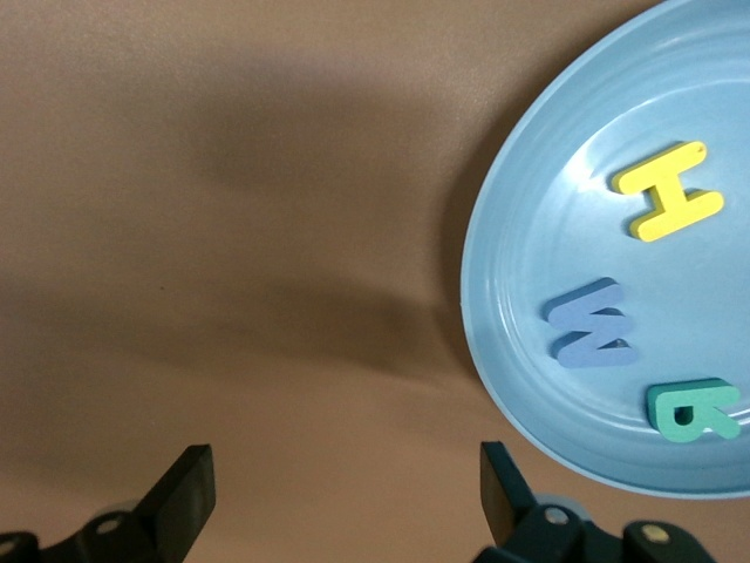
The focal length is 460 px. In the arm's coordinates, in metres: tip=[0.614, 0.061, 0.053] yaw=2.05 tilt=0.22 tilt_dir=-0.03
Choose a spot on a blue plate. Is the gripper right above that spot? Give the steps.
Blue plate: pixel (662, 85)
Where the gripper would land: (365, 373)
Gap right in the picture ≈ 0.111 m
Gap up in the picture ≈ 0.124 m
Picture right, in the arm's axes = (cos(yaw), sin(yaw)) = (cos(2.05), sin(2.05)) = (-0.461, 0.887)
Picture up, in the arm's axes = (-sin(yaw), cos(yaw)) = (-0.887, -0.461)
Move = gap right * picture right + gap up * picture up = 0.111 * (-0.461, 0.887) + 0.124 * (-0.887, -0.461) = (-0.161, 0.041) m
Goal = tip + move = (0.614, 0.061) + (-0.161, 0.041) = (0.453, 0.102) m
Distance to move = sqrt((-0.161)^2 + 0.041^2) = 0.166 m
Lined up (within 0.02 m)? 0.166 >= 0.02, so no
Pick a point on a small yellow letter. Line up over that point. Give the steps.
Small yellow letter: pixel (677, 210)
Where the gripper would land: (365, 373)
Gap right in the picture ≈ 0.122 m
Gap up in the picture ≈ 0.080 m
Picture right, in the arm's axes = (cos(yaw), sin(yaw)) = (cos(2.05), sin(2.05)) = (-0.461, 0.887)
Picture up, in the arm's axes = (-sin(yaw), cos(yaw)) = (-0.887, -0.461)
Move = gap right * picture right + gap up * picture up = 0.122 * (-0.461, 0.887) + 0.080 * (-0.887, -0.461) = (-0.127, 0.071) m
Goal = tip + move = (0.614, 0.061) + (-0.127, 0.071) = (0.487, 0.132) m
Distance to move = sqrt((-0.127)^2 + 0.071^2) = 0.145 m
Already lined up (within 0.02 m)? 0.145 >= 0.02, so no
